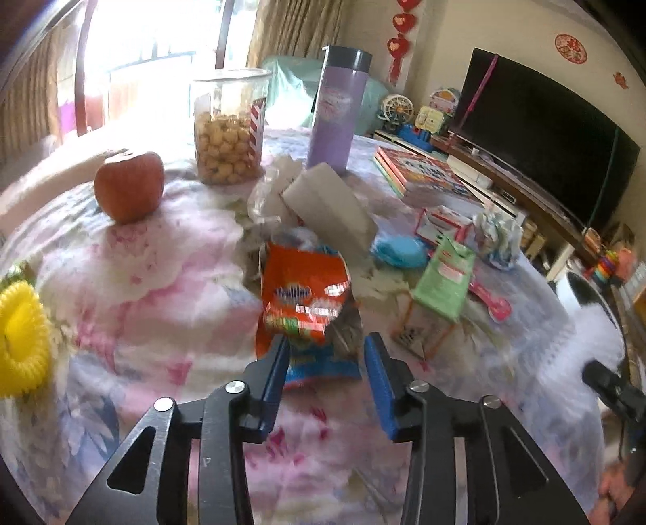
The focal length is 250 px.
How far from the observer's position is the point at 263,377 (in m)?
0.086

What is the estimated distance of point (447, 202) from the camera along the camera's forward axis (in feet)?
1.186

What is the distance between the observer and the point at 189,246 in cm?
23.0

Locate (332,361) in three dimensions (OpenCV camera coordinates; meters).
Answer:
(0.005, 0.051, 0.150)

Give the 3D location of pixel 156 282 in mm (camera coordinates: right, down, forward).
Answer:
(-148, 4, 191)

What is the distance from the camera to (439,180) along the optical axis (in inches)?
15.75

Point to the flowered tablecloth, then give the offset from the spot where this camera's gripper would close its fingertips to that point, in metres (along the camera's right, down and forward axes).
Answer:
[169, 282], offset (-0.133, -0.031, 0.063)

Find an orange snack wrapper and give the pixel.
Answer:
(305, 291)

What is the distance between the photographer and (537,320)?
236 millimetres

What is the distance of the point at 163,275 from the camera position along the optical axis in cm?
19.8

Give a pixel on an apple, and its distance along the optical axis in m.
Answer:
(129, 186), 0.216 m

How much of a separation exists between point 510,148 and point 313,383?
1559 mm

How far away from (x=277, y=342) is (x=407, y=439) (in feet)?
0.218

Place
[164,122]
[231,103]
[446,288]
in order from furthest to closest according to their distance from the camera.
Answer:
1. [164,122]
2. [231,103]
3. [446,288]

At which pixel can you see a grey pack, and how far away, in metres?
(327,206), 0.207 metres

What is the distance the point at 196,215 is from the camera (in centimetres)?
26.7

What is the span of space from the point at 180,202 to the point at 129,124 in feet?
8.196

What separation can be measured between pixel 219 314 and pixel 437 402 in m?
0.162

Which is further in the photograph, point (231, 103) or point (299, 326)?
point (231, 103)

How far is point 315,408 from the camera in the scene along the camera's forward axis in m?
0.147

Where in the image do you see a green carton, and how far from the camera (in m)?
(442,278), 0.182 m

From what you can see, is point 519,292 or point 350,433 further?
point 519,292
